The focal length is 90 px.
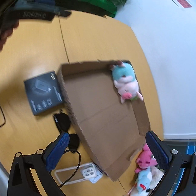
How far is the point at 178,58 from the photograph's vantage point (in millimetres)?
523

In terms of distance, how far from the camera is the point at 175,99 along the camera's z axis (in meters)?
0.656

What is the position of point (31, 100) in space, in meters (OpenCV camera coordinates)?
(-0.180, 0.002, 0.202)

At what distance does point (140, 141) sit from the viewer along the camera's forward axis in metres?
0.437

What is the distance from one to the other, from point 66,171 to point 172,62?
1036mm

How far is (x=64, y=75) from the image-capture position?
30.1 cm

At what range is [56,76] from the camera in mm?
260

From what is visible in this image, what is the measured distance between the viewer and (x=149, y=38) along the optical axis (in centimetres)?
66.6

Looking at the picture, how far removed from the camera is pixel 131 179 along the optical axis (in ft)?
1.368

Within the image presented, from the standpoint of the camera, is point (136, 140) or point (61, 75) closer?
point (61, 75)

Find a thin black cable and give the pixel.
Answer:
(80, 159)

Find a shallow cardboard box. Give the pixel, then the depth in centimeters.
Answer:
[105,114], 37.8 centimeters

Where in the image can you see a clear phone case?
(78, 173)

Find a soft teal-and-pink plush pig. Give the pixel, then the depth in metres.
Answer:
(125, 82), 0.375 metres

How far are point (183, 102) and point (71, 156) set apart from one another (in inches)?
38.07

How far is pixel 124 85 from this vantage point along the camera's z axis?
386 mm

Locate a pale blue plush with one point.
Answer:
(143, 181)

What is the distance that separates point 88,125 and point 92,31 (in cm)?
48.2

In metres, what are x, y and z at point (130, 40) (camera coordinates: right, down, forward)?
(0.265, -0.502, 0.655)

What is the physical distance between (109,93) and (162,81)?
0.662m

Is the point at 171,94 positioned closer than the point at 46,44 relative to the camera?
No

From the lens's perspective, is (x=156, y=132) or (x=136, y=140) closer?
(x=136, y=140)

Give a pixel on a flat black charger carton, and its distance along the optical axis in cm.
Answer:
[44, 92], 22.7 cm
